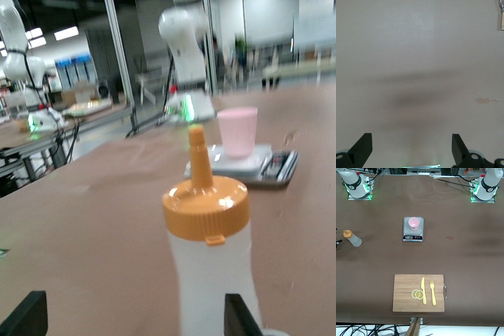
The bottle at pixel [212, 265] lies roughly five centimetres from the fingertips.
